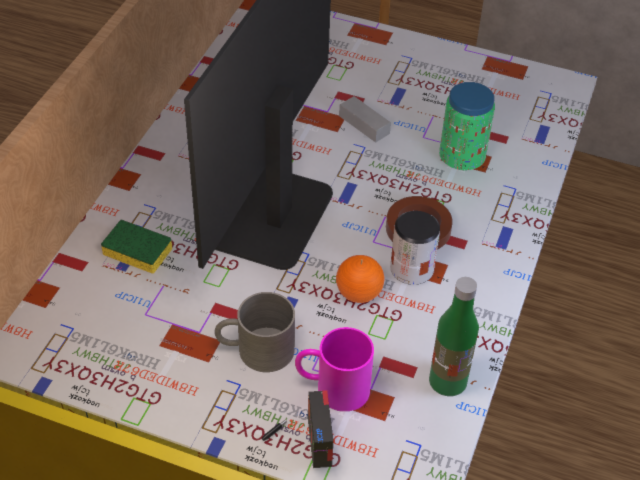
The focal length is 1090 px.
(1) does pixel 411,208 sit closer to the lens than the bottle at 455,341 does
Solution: No.
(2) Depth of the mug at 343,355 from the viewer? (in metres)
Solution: Roughly 1.68 metres.
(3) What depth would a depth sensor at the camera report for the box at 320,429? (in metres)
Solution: Roughly 1.56 metres.
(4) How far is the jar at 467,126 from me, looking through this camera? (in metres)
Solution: Roughly 1.94 metres.
